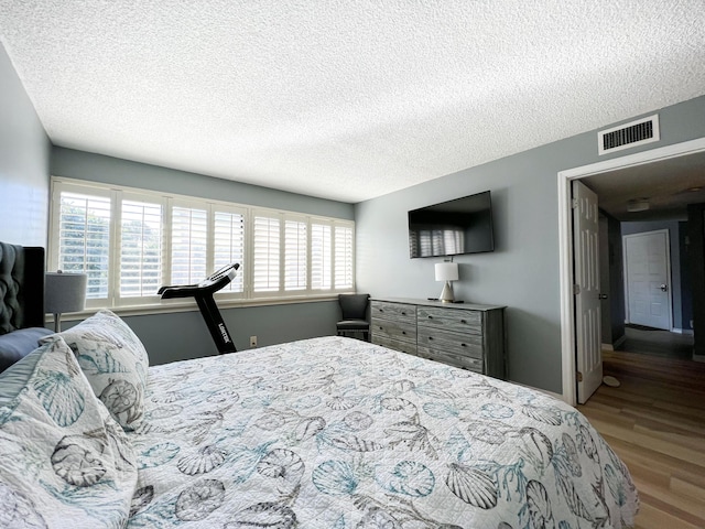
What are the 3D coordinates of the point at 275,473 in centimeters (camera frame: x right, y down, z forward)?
(-21, 56, 80)

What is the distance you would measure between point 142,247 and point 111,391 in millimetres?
2601

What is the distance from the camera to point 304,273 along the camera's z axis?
4.43 m

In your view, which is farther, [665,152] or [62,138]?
[62,138]

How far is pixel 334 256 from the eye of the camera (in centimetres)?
477

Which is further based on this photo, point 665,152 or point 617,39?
point 665,152

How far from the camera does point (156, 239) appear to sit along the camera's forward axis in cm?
325

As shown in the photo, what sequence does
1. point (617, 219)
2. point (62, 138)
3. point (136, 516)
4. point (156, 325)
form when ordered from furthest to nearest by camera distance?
1. point (617, 219)
2. point (156, 325)
3. point (62, 138)
4. point (136, 516)

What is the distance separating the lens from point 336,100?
2109 millimetres

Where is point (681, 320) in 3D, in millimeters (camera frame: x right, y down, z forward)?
(6284, 1063, 5633)

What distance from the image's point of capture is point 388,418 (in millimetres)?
1101

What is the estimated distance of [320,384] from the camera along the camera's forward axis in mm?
1463

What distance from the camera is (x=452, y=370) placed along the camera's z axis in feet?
5.26

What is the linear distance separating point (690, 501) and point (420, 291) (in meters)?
2.75

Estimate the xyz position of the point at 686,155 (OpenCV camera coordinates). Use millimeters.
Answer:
(2585, -839, 2279)

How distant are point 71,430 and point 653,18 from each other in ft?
9.18

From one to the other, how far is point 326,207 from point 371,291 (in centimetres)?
153

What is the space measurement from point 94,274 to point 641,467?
4.60 m

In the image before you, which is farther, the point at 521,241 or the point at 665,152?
the point at 521,241

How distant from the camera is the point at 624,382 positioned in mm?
3209

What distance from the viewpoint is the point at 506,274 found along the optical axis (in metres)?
3.12

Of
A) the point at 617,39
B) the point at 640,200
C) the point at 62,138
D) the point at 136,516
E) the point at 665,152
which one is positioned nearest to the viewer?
the point at 136,516

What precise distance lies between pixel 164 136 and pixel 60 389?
2492 mm
